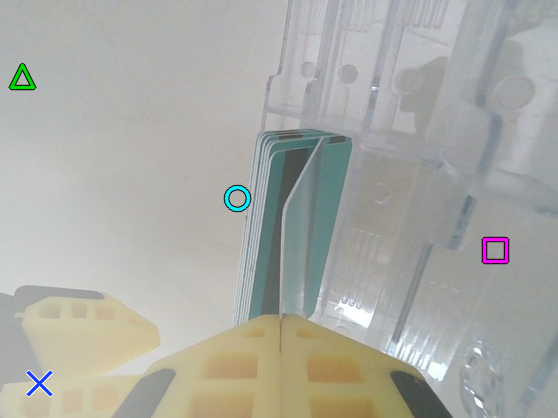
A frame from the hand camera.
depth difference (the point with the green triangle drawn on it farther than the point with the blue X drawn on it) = 108 mm.
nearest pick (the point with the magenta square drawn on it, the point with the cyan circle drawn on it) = The point with the magenta square drawn on it.
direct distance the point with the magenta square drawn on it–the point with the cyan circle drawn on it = 129 mm.
